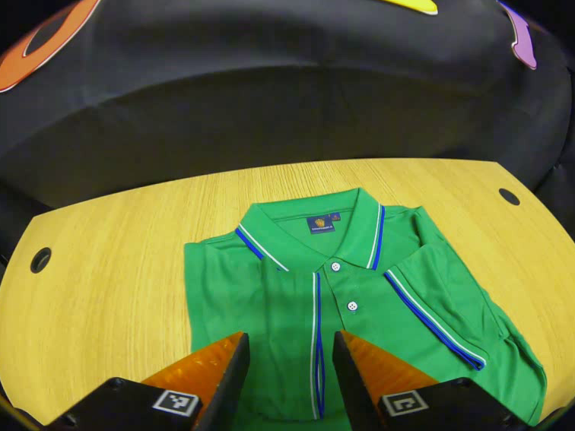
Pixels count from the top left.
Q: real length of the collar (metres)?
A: 0.159 metres
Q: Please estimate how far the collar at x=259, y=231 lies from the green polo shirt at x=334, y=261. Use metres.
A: 0.089 metres
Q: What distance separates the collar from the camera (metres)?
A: 0.261 metres
